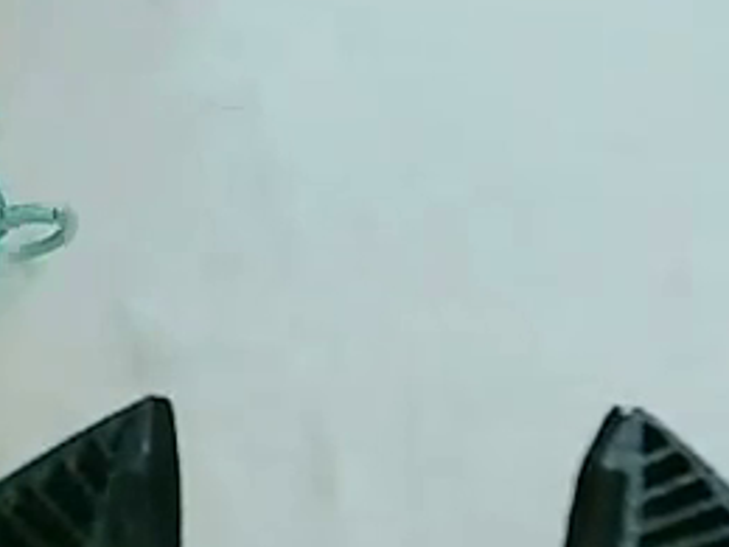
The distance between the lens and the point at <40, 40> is 32.1cm.
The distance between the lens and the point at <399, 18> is 37.8cm.
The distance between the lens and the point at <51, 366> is 25.9cm.
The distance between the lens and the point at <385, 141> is 33.9cm.
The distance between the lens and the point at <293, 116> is 33.4cm.
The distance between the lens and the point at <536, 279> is 32.3cm.
